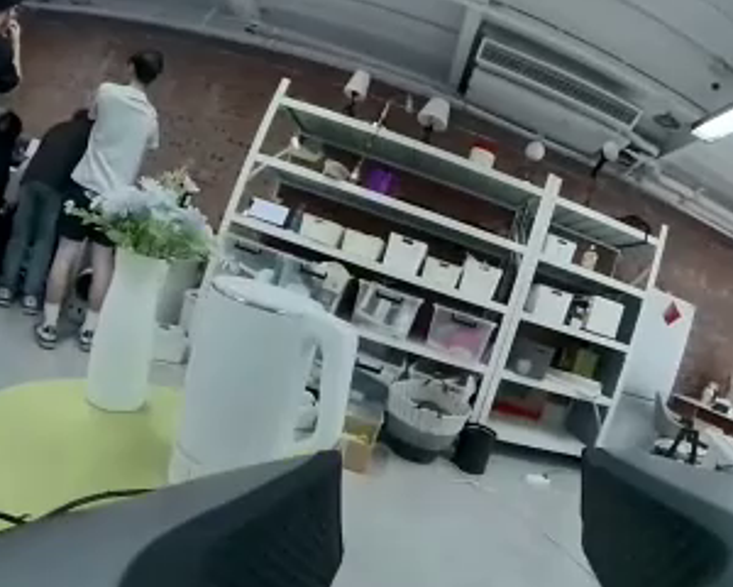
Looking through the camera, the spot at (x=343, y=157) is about 2.9 meters away.
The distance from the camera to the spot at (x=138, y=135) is 1.9 meters.
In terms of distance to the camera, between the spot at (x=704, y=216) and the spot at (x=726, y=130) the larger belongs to the spot at (x=704, y=216).
